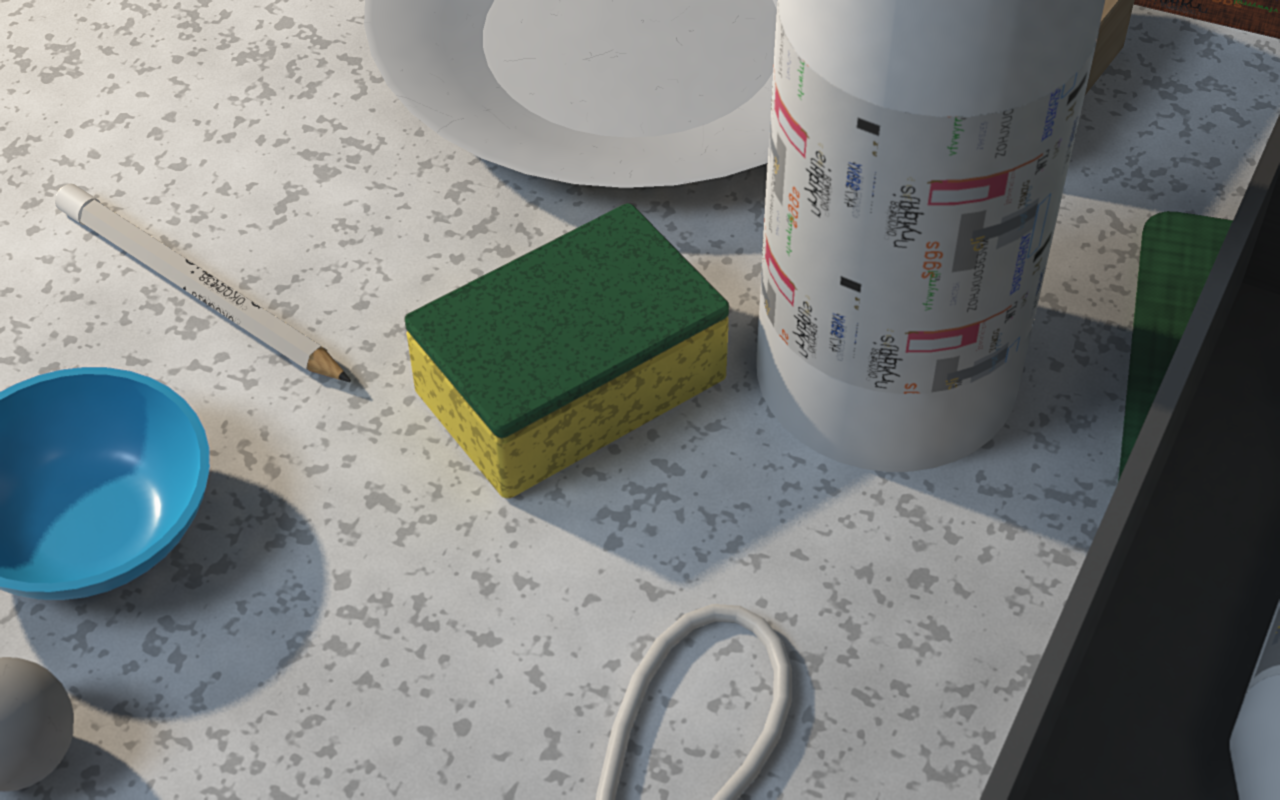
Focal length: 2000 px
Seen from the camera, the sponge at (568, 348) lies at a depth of 628 mm.
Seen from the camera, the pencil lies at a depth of 685 mm.
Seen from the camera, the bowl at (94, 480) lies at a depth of 639 mm.
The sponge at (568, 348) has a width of 67 mm.
